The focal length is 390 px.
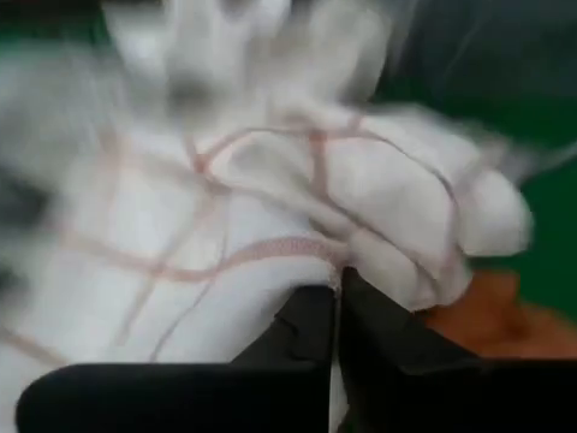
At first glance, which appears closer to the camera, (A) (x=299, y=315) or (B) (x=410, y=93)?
(A) (x=299, y=315)

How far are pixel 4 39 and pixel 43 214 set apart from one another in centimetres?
25.2

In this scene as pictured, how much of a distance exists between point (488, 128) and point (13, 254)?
39.4 cm

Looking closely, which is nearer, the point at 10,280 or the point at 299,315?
the point at 299,315

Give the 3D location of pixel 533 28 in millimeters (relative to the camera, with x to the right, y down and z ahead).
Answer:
(198, -152, 310)

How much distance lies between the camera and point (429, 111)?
37.1 cm

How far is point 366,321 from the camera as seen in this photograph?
0.07 meters

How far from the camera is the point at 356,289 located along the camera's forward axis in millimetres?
88

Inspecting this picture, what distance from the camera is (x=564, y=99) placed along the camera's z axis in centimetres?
39.3

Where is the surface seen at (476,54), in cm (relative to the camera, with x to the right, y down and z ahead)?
(16.0, -13.8, 32.8)

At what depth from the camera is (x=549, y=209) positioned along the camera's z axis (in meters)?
0.33

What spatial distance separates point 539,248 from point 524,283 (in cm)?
3.7

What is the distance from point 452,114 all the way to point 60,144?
0.33m

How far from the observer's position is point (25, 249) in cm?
23.7

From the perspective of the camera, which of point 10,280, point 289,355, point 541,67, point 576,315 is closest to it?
point 289,355

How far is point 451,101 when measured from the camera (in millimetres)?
380

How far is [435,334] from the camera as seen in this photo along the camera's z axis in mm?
67
